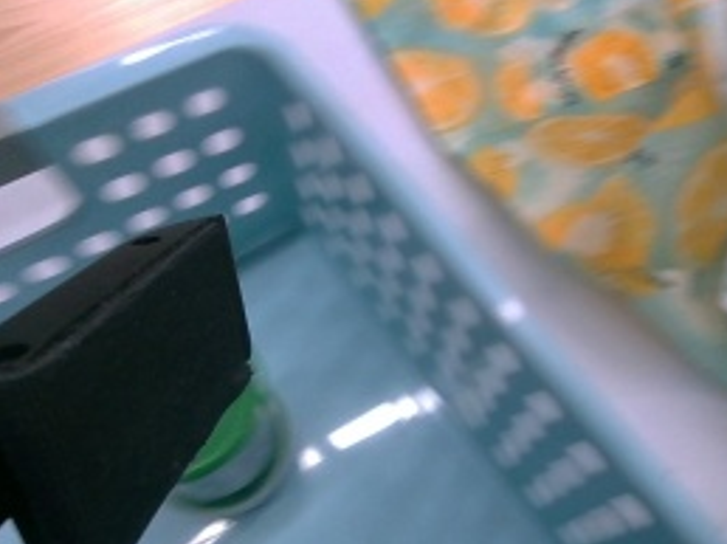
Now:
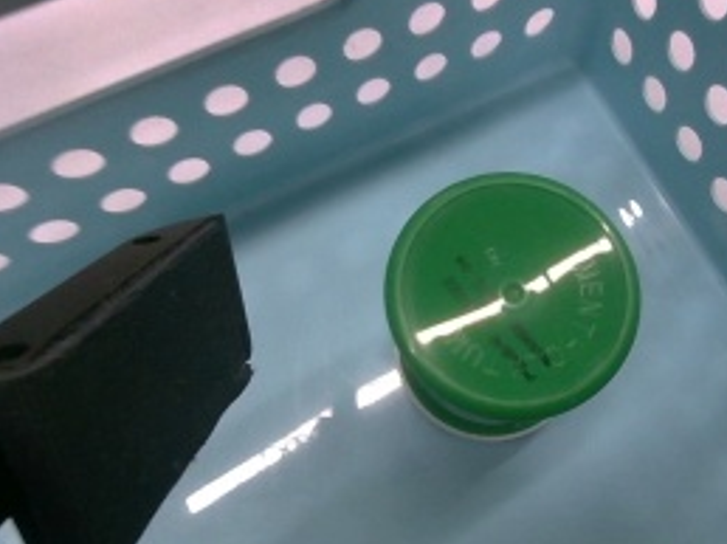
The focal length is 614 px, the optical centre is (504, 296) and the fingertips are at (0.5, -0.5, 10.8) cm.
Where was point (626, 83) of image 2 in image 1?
[329, 234]
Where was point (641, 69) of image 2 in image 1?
[330, 226]
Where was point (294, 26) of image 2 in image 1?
[37, 241]
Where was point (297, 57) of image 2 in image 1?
[46, 259]
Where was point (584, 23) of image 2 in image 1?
[292, 198]
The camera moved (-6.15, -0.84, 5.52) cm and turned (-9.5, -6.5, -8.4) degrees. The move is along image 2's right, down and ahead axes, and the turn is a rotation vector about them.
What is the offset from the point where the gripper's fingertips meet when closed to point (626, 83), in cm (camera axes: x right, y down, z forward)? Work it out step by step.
In image 1: (329, 234)
Lens distortion: small
Without the rotation = (329, 234) rotated by (9.5, 6.5, 8.4) degrees = (416, 111)
Disparity in x = 416 - 626 = -210 px
Pixels from centre = 416 - 504 = -88 px
Depth = (focal length * move right - pixels from centre * move ahead) / disparity = (614 * (-6.15) - (-88) * 5.52) / (-210) = (-3776.1 - (-485.76)) / (-210) = -3290.34 / (-210) = 15.7 cm
Right of the camera = (x - centre x) * depth / focal length = (626 - 504) * 15.7 / 614 = 3.1 cm
Down from the camera = (y - centre y) * depth / focal length = (83 - 296) * 15.7 / 614 = -5.4 cm
Offset = (right, down, depth) - fingertips = (3.1, -5.4, 15.7) - (0.5, -0.5, 10.8) = (2.6, -4.9, 4.9) cm
Between the fingers? no
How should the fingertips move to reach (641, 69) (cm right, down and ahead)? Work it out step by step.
In image 1: (330, 226)
Lens distortion: small
Without the rotation = (330, 226) rotated by (9.5, 6.5, 8.4) degrees = (418, 103)
Disparity in x = 418 - 641 = -223 px
Pixels from centre = 418 - 504 = -86 px
Depth = (focal length * move right - pixels from centre * move ahead) / disparity = (614 * (-6.15) - (-86) * 5.52) / (-223) = (-3776.1 - (-474.72)) / (-223) = -3301.38 / (-223) = 14.8 cm
Right of the camera = (x - centre x) * depth / focal length = (641 - 504) * 14.8 / 614 = 3.3 cm
Down from the camera = (y - centre y) * depth / focal length = (69 - 296) * 14.8 / 614 = -5.5 cm
Offset = (right, down, depth) - fingertips = (3.3, -5.5, 14.8) - (0.5, -0.5, 10.8) = (2.8, -5.0, 4.0) cm
Between the fingers? no
